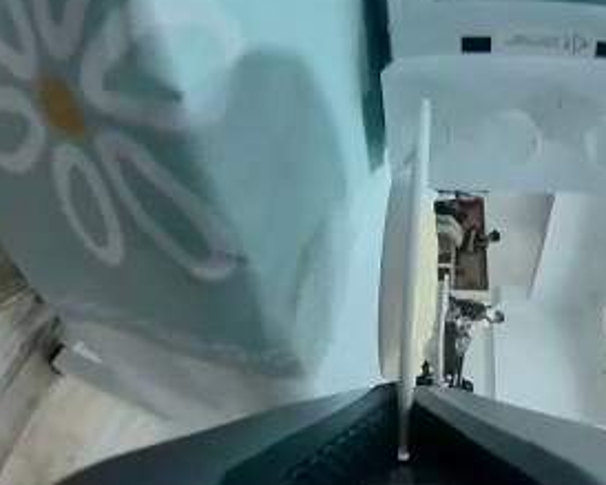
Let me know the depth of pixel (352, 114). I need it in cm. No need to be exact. 21 cm
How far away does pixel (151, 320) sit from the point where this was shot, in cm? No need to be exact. 18 cm
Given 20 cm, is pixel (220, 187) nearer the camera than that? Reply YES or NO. YES
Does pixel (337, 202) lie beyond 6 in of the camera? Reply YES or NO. YES
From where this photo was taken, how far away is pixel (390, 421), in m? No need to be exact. 0.10 m
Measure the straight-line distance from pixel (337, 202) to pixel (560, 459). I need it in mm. 171 mm
